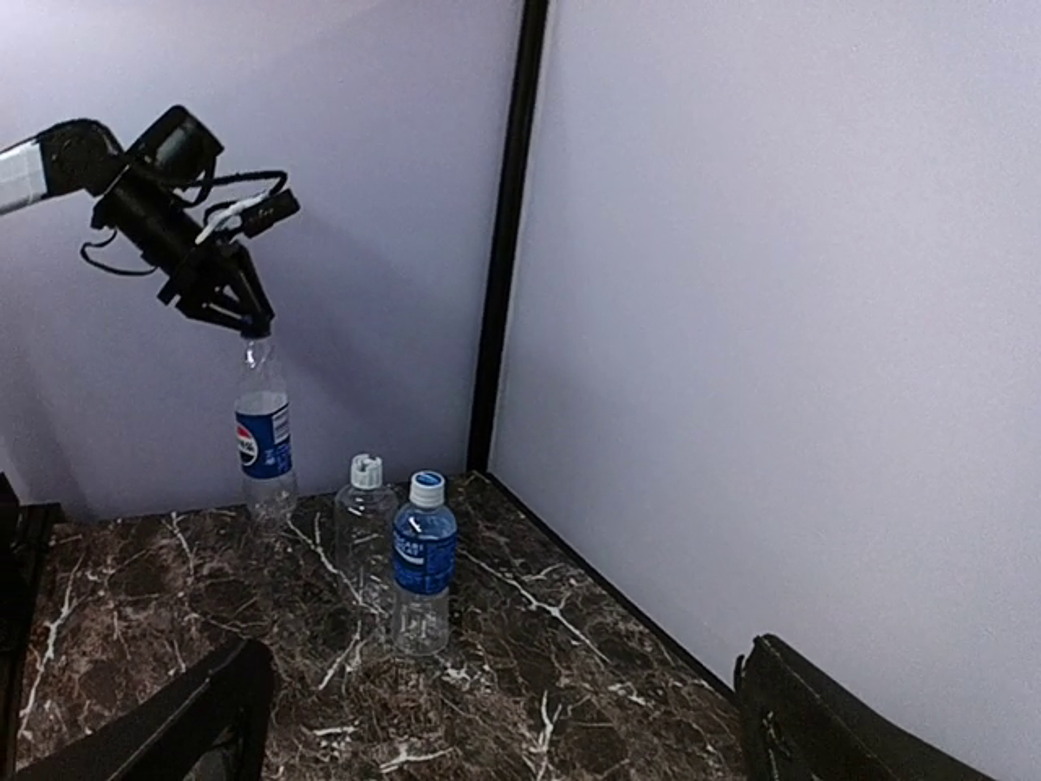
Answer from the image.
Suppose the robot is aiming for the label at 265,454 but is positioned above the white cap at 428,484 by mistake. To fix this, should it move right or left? left
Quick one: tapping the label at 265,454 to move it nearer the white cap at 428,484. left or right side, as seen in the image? left
